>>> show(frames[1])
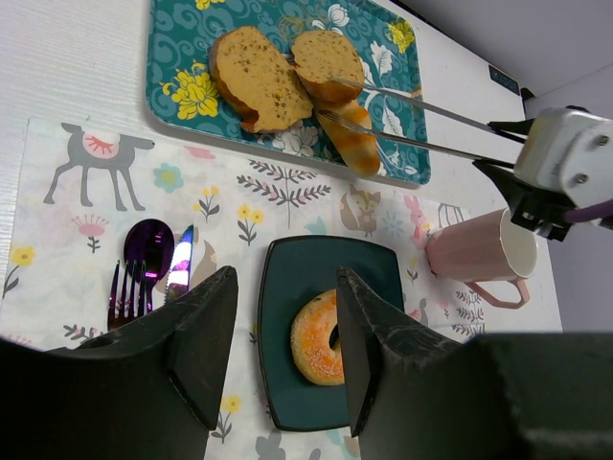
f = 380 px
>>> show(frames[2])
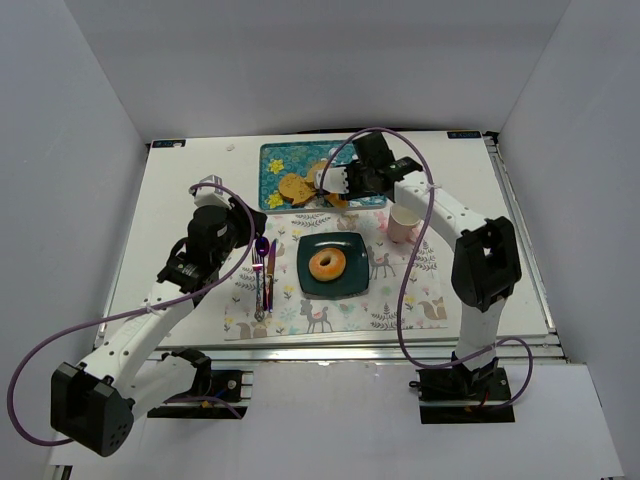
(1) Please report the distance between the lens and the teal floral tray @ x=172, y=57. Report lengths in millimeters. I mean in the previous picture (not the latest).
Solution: Somewhere near 356 millimetres.
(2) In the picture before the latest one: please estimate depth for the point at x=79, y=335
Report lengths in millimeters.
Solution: Somewhere near 275 millimetres.
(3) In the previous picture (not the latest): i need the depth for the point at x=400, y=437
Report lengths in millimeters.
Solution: 64 millimetres, roughly.
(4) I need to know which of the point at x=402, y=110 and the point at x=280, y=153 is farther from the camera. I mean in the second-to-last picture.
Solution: The point at x=402, y=110 is further away.
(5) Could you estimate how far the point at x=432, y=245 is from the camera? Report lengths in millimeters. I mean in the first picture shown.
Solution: Approximately 494 millimetres.
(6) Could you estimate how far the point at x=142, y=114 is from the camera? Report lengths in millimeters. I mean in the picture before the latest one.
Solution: Somewhere near 333 millimetres.
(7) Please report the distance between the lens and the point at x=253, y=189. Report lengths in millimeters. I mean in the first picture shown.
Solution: 380 millimetres from the camera.
